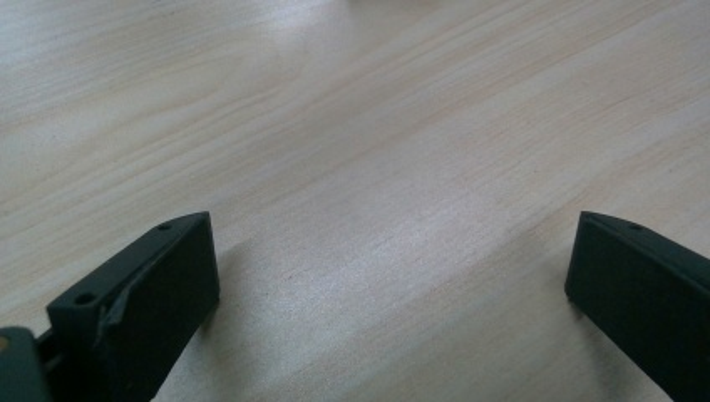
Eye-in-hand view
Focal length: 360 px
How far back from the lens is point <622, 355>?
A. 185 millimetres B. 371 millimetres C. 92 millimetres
C. 92 millimetres
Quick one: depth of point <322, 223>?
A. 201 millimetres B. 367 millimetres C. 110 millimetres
C. 110 millimetres
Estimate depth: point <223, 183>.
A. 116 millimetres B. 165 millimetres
A. 116 millimetres
